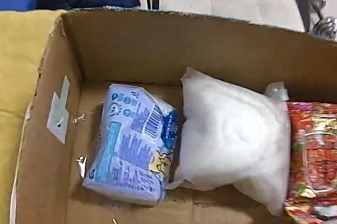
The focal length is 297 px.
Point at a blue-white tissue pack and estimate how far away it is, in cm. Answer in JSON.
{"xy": [131, 149], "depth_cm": 23.9}
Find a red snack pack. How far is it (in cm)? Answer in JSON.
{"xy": [318, 145], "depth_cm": 25.6}
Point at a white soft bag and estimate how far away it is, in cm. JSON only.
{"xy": [231, 137], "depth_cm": 22.6}
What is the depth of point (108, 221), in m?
0.26
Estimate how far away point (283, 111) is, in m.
0.25
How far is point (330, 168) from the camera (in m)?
0.25
